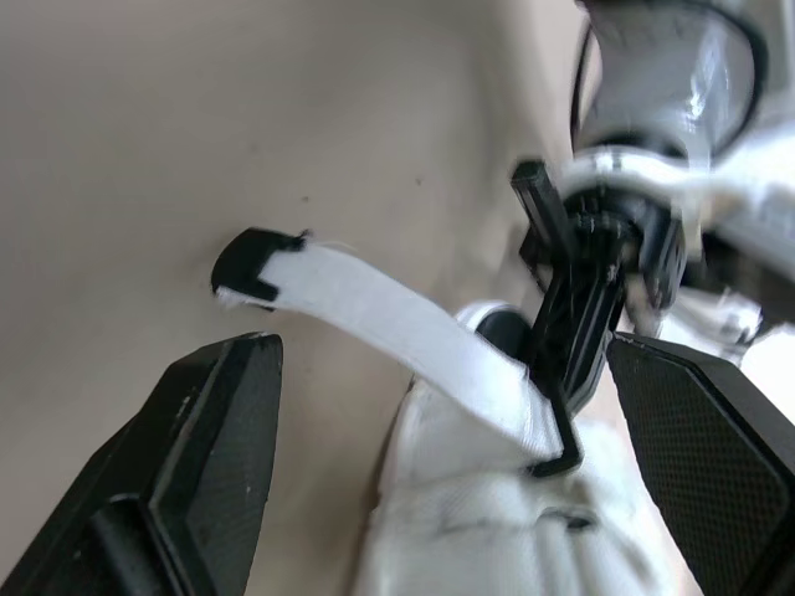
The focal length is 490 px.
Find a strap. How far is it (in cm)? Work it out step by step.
Pixel: (398, 328)
Edges: (227, 246), (556, 424)
Size in pixels = sqrt((556 - 227)^2 + (424 - 246)^2) = 374 px
Physical size ≈ 9.3 cm
Depth = focal length * physical size / size in pixels = 490 * 9.3 / 374 = 12.2 cm
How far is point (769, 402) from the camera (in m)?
0.069
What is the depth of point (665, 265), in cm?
17.8
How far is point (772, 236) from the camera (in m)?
0.162
